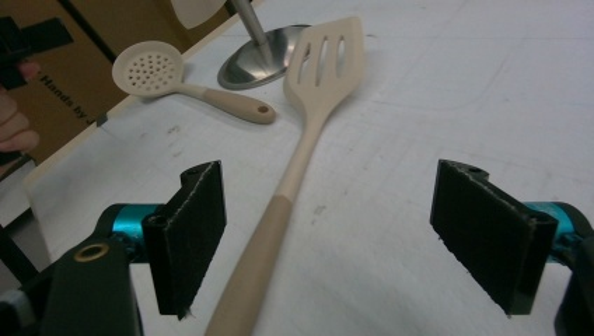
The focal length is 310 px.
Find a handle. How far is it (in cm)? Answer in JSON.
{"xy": [234, 318], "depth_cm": 15.8}
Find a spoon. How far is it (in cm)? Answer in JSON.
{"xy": [147, 70], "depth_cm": 46.1}
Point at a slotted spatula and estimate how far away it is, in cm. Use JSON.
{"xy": [324, 72], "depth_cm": 27.0}
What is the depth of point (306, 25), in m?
0.418
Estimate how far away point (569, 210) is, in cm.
7.4
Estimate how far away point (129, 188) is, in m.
0.313
